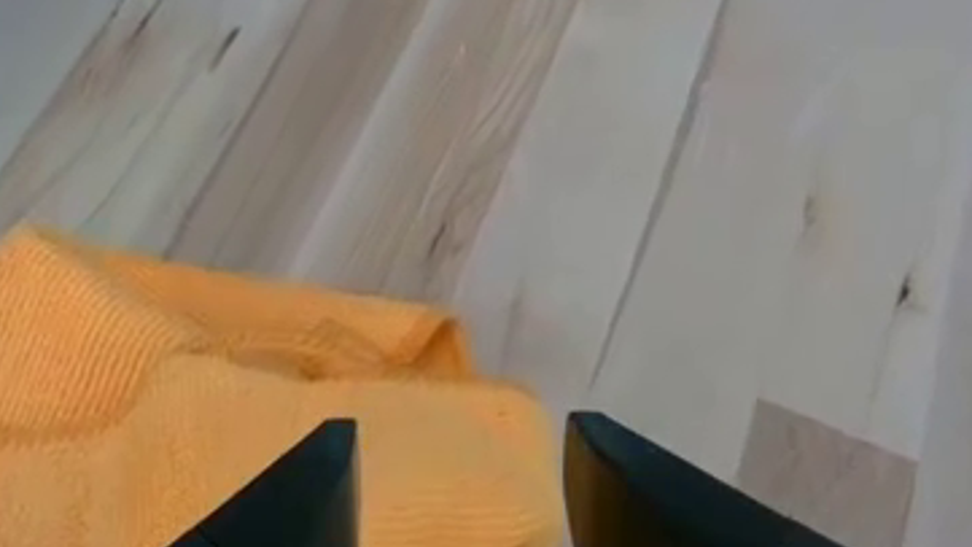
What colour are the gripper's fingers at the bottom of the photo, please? Mostly black
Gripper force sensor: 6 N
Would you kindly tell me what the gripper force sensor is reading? 6 N
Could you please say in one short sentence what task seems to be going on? The gripper seems to be reaching for a piece of orange fabric, perhaps to pick it up or fold it.
For a student exercise: find the displacement, in the gripper frame, from the fingertips to the crumpled orange towel at [47, 456]. Left by 7.6 cm, then down by 3.2 cm, then forward by 5.5 cm.
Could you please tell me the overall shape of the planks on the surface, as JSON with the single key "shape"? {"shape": "long, straight strips"}
